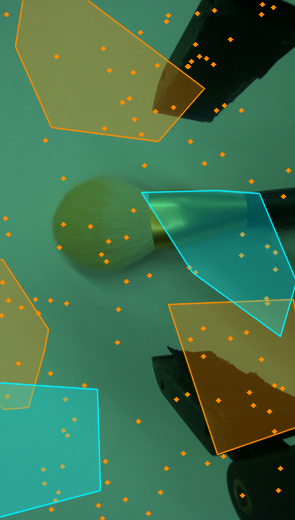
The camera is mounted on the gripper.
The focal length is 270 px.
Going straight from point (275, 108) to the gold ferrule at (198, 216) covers 79 mm.
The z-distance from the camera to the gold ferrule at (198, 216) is 127 mm.
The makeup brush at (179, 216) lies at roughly 127 mm from the camera.
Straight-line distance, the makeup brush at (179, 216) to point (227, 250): 37 mm.
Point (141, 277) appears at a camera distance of 152 mm.
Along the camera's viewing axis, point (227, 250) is 145 mm out.
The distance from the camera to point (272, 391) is 68 mm.
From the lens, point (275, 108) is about 144 mm away.
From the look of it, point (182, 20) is 154 mm from the camera.
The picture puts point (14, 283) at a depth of 165 mm.
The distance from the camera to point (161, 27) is 156 mm.
